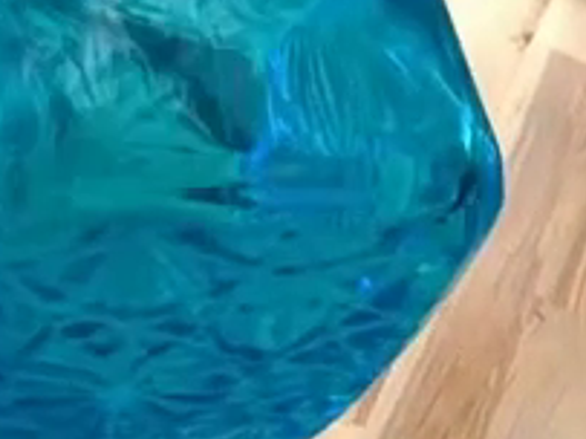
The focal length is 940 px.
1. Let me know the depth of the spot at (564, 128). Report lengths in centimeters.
About 46.8 centimetres from the camera.
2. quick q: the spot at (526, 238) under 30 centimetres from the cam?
No.
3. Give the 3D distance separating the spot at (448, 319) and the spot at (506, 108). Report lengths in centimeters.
My estimate is 13.9 centimetres.
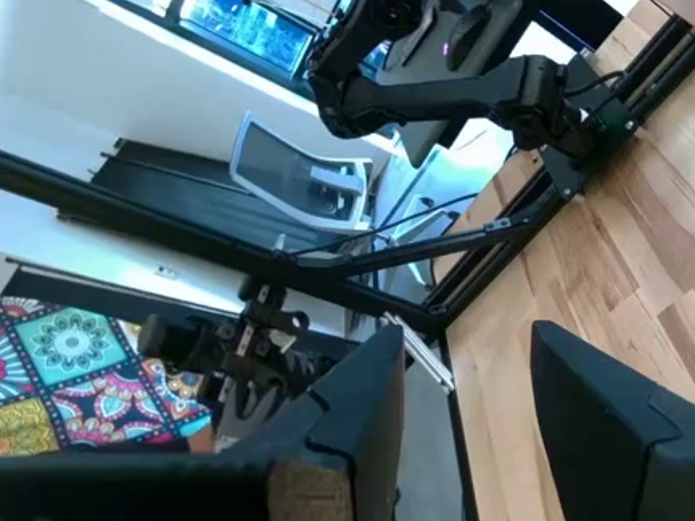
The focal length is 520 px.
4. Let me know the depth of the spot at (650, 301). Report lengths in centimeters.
About 48.7 centimetres from the camera.
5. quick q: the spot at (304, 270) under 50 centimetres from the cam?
No.
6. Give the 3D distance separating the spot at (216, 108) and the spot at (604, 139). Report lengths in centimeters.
My estimate is 341.6 centimetres.
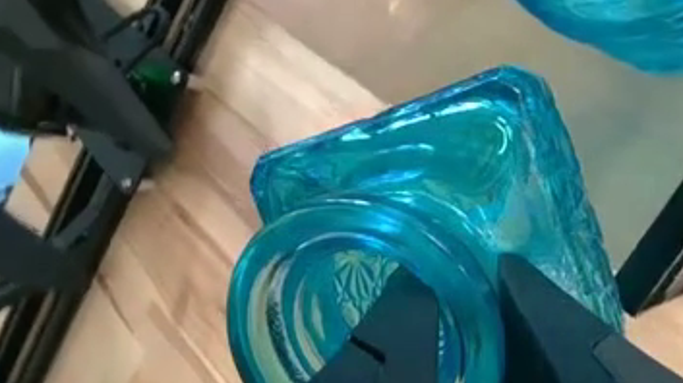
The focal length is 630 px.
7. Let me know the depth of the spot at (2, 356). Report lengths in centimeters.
About 69.6 centimetres from the camera.
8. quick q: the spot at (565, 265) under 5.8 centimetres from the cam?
No.
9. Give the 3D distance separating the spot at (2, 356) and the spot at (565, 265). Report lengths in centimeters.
My estimate is 72.1 centimetres.
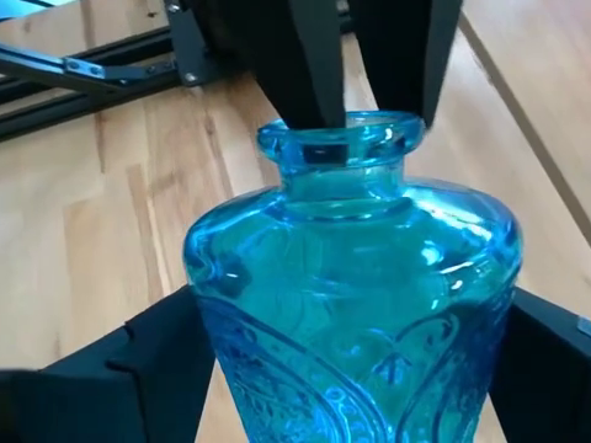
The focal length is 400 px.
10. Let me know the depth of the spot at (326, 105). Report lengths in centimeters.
About 7.3 centimetres from the camera.
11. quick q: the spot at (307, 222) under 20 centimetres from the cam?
Yes.
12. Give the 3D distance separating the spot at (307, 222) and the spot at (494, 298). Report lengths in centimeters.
My estimate is 3.5 centimetres.
